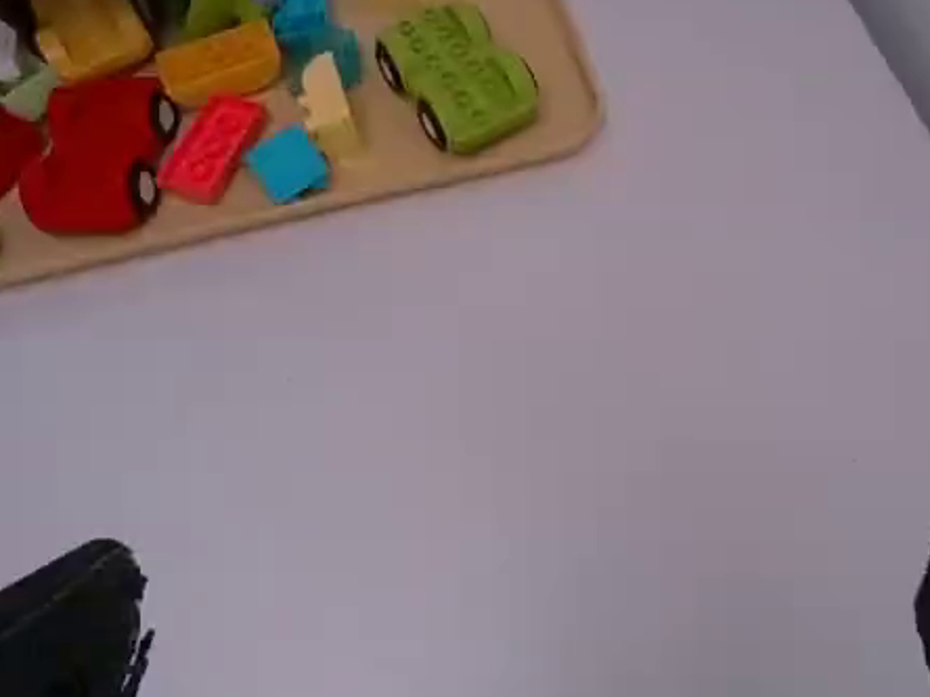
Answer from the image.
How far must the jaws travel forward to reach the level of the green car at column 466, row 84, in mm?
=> Close to 366 mm.
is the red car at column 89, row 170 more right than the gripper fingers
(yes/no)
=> no
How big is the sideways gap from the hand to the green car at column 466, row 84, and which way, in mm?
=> Estimate: 35 mm to the left.
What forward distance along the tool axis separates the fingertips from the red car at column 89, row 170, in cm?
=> 32.5 cm along the approach axis.
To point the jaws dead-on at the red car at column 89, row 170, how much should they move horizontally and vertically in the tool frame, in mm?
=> The gripper should go 225 mm to the left and 57 mm down.
